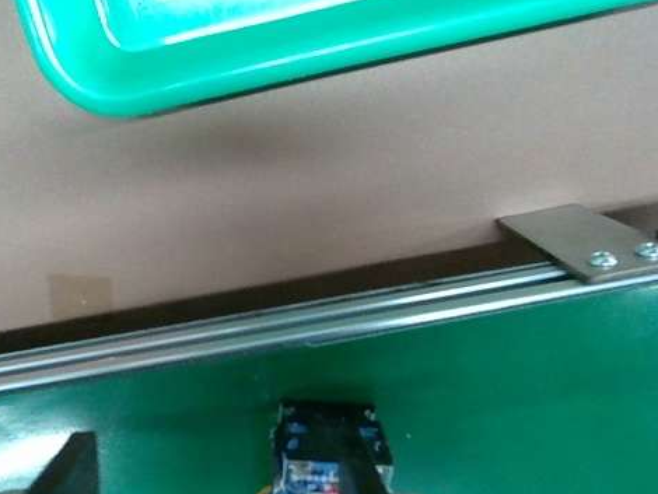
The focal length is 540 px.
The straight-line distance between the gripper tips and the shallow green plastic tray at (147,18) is 16 cm.
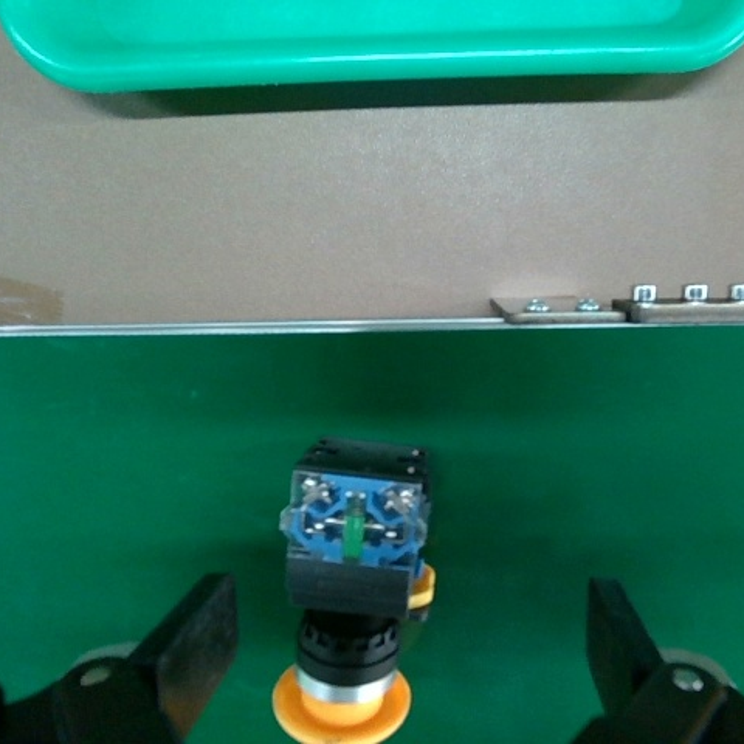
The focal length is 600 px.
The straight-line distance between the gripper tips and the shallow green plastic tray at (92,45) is 21 cm.
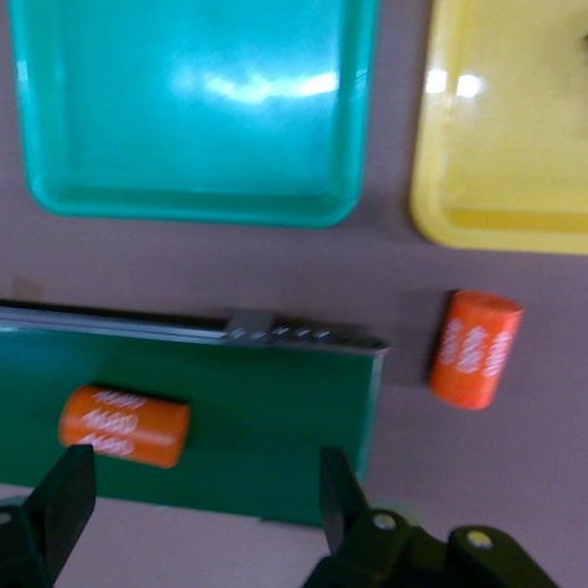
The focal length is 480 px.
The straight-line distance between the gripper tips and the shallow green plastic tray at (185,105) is 28 cm.
